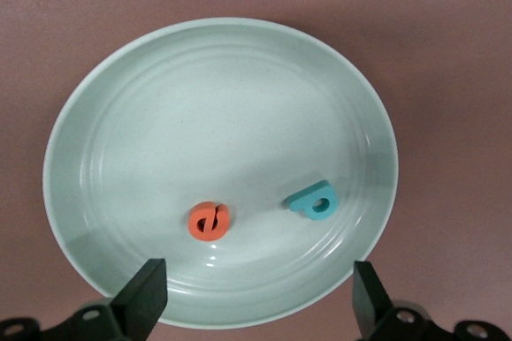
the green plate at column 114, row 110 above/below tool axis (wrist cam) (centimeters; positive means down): -7.6
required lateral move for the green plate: left
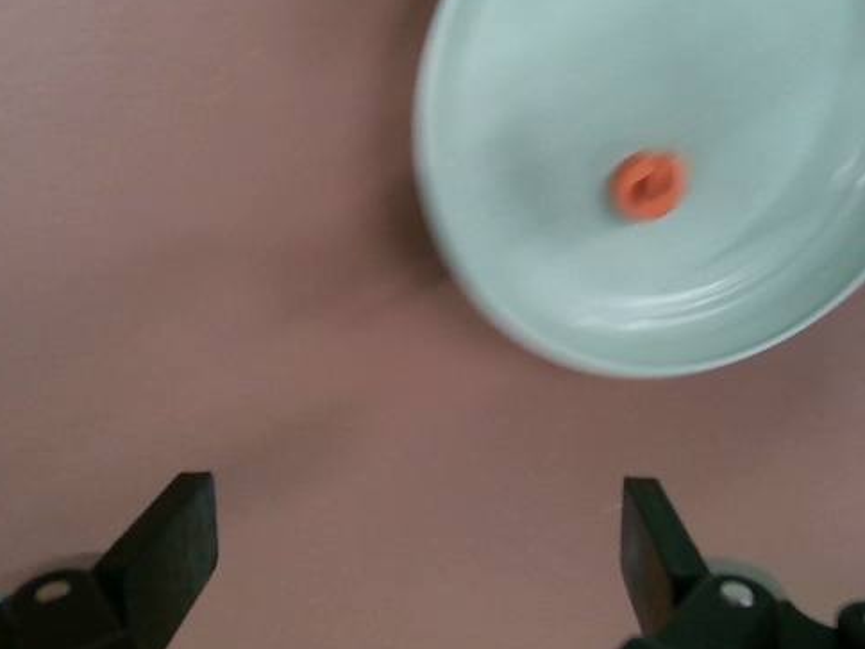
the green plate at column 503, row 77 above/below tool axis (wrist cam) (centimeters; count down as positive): -10.6
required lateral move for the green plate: right
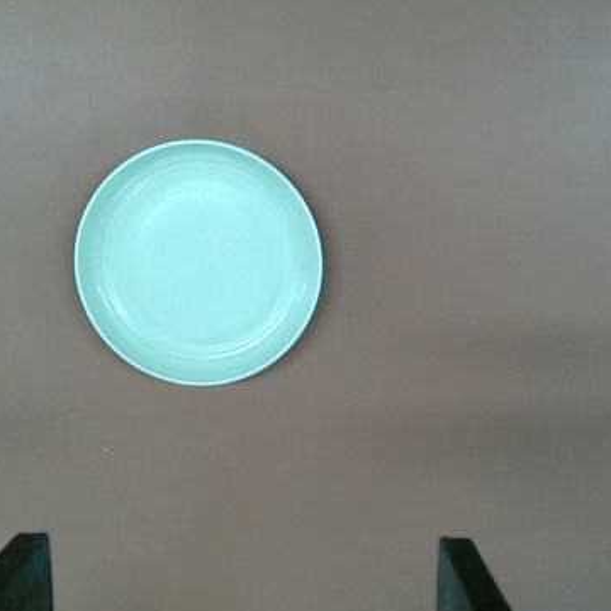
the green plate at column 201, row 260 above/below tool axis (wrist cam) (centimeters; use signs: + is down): -5.9
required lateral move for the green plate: left
